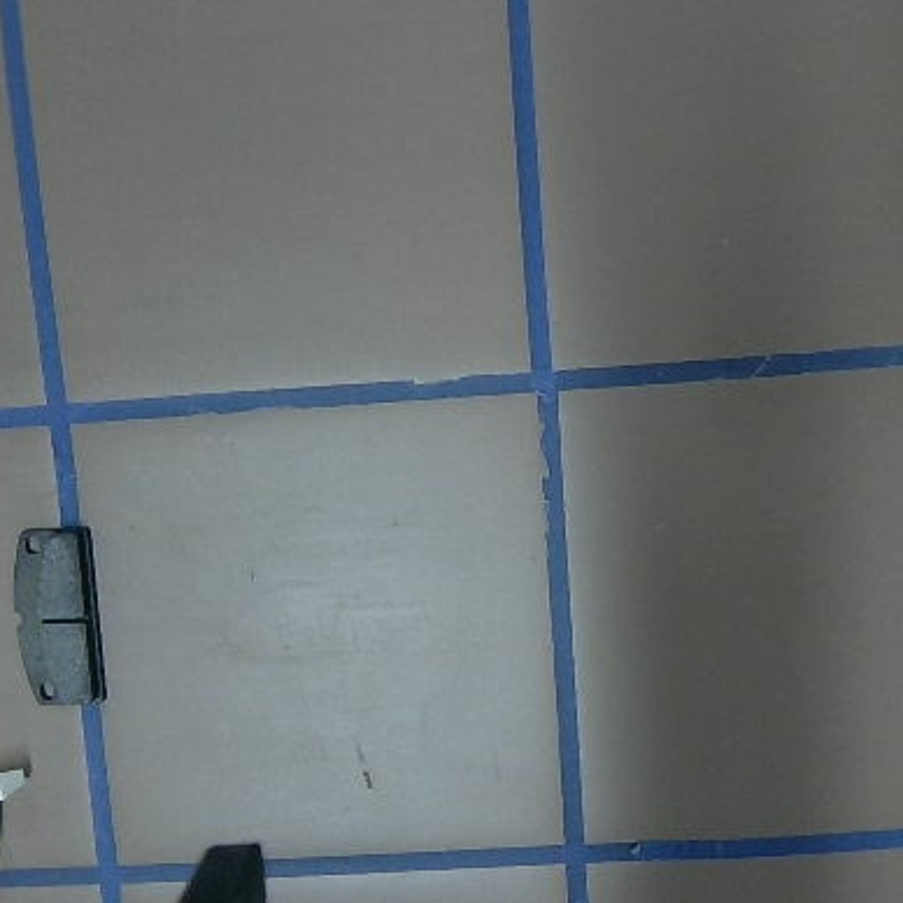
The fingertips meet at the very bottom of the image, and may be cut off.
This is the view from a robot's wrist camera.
Query: How far forward of the tool tip is the black block at pixel (61, 613), along the tool axis?
Result: about 0.369 m
Query: The black block at pixel (61, 613) is on the left or the right of the end effector?
Result: left
